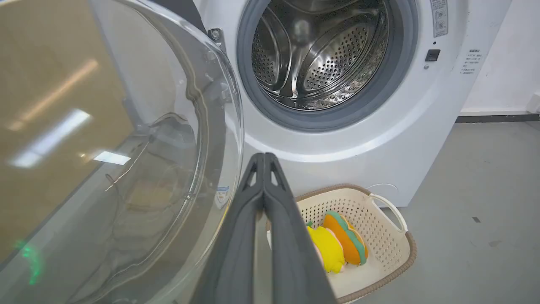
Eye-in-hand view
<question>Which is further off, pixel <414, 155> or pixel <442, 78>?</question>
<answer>pixel <414, 155></answer>
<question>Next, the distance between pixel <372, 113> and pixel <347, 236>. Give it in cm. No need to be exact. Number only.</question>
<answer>31</answer>
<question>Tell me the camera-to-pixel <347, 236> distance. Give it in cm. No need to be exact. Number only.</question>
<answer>51</answer>
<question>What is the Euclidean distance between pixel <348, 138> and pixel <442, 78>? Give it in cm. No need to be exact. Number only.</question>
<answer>22</answer>
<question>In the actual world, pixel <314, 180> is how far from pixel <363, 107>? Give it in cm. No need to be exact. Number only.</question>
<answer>23</answer>
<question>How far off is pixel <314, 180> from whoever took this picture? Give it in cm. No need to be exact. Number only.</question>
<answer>57</answer>
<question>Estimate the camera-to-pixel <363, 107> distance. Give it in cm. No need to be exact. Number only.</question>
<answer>45</answer>
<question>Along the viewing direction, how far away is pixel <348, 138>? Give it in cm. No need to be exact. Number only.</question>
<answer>50</answer>
